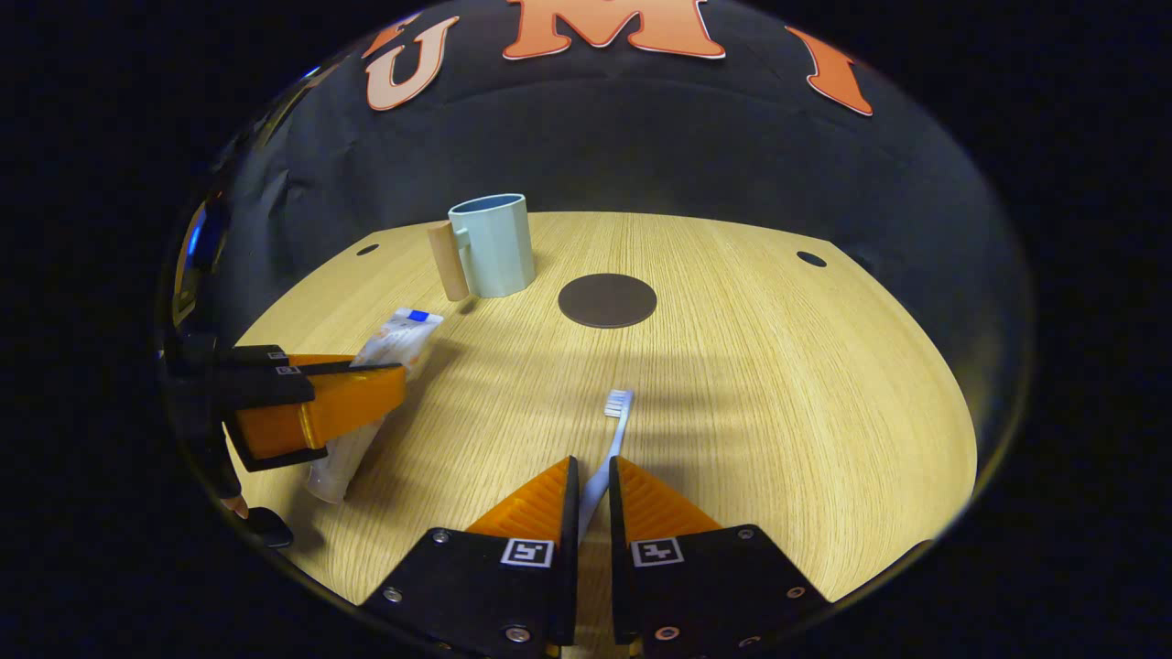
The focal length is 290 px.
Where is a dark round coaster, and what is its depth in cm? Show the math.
Position in the image: (604, 300)
Opposite edges: (558, 301), (656, 301)
Apparent size = 656 - 558 = 98 px
Real size: about 8.3 cm
Depth = focal length * real size / apparent size = 290 * 8.3 / 98 = 24.6 cm
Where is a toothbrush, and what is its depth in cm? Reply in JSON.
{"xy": [620, 396], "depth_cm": 17.0}
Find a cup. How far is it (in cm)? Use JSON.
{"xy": [482, 248], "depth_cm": 21.8}
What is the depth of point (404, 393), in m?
0.146
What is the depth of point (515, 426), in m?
0.158
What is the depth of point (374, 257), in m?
0.385
